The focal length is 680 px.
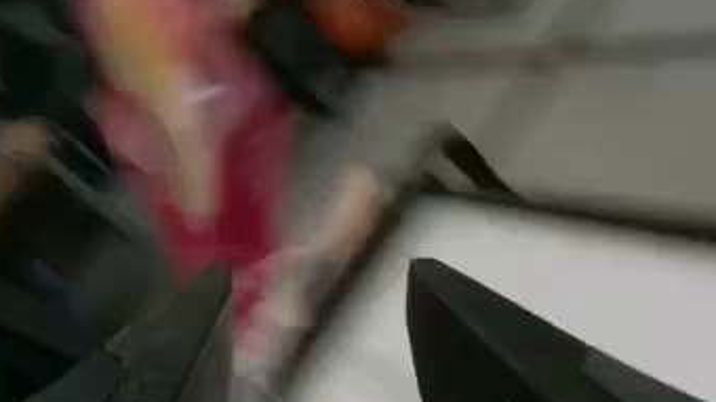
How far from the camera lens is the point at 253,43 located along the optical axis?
316.2 cm

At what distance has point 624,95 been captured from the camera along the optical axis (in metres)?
2.07

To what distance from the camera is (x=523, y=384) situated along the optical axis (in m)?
0.07

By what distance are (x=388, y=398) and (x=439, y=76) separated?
2.31 meters

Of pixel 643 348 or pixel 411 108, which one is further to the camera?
pixel 411 108

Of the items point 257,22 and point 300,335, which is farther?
point 257,22

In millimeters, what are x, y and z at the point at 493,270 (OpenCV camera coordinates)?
(127, 66, 687)

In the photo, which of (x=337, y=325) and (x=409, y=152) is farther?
(x=409, y=152)

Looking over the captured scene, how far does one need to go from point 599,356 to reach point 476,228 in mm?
674

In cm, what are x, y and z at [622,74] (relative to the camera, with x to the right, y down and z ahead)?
(76.7, -37.6, 213.4)

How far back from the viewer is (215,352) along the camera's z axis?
0.08 m

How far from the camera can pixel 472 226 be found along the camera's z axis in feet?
2.45

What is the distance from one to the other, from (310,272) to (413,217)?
146 mm

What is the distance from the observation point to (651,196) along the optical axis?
69.80 inches

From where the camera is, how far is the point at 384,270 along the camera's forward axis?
0.79 metres

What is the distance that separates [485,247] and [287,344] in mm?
250

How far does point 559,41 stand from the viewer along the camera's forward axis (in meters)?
2.45
